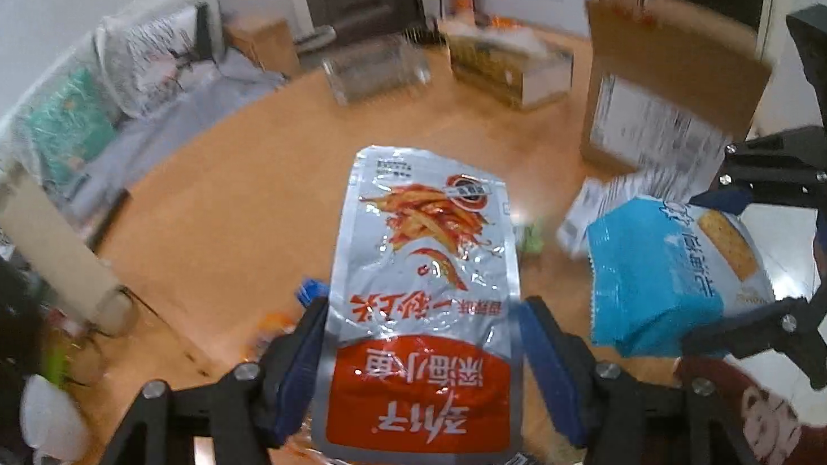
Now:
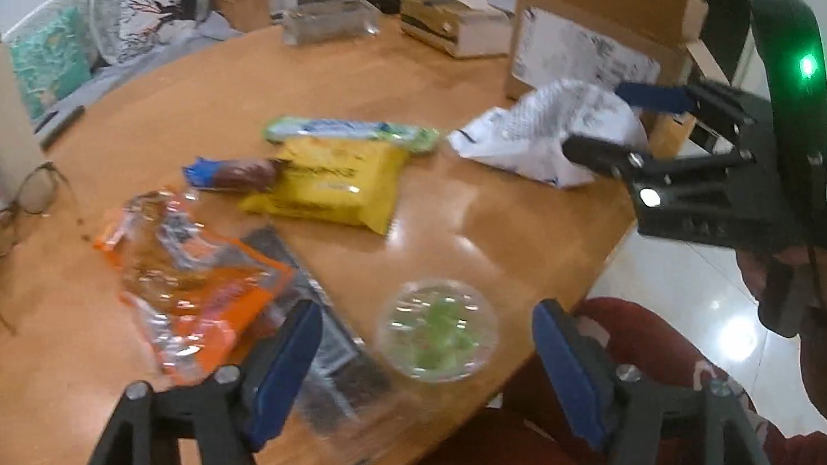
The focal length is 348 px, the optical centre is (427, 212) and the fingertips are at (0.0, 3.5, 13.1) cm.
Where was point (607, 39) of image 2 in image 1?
[684, 111]
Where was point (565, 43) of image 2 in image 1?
[643, 114]
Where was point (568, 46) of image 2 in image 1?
[647, 118]
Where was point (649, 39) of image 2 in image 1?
[722, 111]
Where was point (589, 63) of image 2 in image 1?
[667, 135]
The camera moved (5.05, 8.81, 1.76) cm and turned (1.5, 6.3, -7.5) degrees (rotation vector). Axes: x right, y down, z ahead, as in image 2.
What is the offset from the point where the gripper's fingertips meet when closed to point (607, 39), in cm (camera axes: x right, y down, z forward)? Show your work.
Same point in image 1: (684, 111)
Lens distortion: too large to triangulate
Depth by eye ≈ 22.2 cm
Right of the camera ≈ 14.1 cm
Down from the camera ≈ -13.6 cm
From the fingertips = (right, down, depth) − fingertips = (14.1, -13.6, 22.2) − (0.0, 3.5, 13.1) = (14.1, -17.1, 9.1) cm
Would closing now pinch that exact spot? no
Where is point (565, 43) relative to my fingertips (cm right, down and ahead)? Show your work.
Same point in image 1: (643, 114)
Lens distortion: too large to triangulate
Depth by eye ≈ 25.2 cm
Right of the camera ≈ 11.6 cm
Down from the camera ≈ -14.3 cm
From the fingertips = (right, down, depth) − fingertips = (11.6, -14.3, 25.2) − (0.0, 3.5, 13.1) = (11.6, -17.8, 12.1) cm
Would closing now pinch that exact spot? no
